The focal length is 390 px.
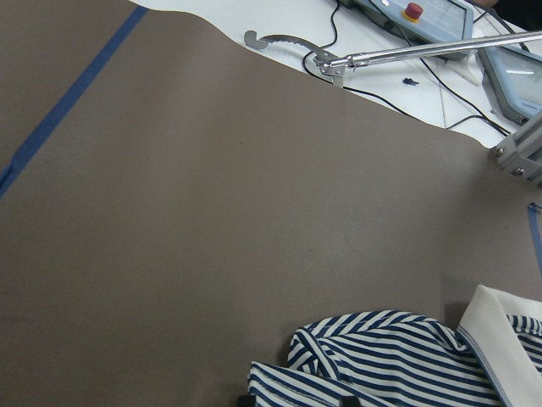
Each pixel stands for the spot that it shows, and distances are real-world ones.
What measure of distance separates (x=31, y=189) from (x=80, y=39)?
0.144 m

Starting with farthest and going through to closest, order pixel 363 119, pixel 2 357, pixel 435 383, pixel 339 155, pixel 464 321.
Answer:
1. pixel 363 119
2. pixel 339 155
3. pixel 464 321
4. pixel 435 383
5. pixel 2 357

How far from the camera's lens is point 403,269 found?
28.7 cm

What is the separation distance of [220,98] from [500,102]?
58.2cm

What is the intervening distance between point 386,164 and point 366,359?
0.568 ft

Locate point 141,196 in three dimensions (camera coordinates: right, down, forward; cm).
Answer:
(-8.2, -0.6, 24.9)

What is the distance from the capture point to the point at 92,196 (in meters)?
0.238

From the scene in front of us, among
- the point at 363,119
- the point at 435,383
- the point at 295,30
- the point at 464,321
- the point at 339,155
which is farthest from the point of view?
the point at 295,30

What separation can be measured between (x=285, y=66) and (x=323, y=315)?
0.237 meters

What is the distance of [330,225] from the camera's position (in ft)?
0.940

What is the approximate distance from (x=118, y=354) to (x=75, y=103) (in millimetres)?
174

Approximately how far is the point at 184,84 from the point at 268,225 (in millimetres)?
138

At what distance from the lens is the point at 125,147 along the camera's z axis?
0.265 m

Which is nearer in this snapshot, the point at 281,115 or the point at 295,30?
the point at 281,115

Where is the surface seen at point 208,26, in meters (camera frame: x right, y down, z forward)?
(-0.058, -0.166, 0.366)

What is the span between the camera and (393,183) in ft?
1.090

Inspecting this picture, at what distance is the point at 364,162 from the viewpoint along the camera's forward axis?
33.5 cm

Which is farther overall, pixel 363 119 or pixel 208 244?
pixel 363 119

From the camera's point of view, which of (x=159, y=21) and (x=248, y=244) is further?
(x=159, y=21)

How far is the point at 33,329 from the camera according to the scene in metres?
0.190

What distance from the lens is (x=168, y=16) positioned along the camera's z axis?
355 mm

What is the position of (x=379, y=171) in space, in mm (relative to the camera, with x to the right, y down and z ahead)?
(92, -29, 335)

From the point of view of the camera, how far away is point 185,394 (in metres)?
0.197
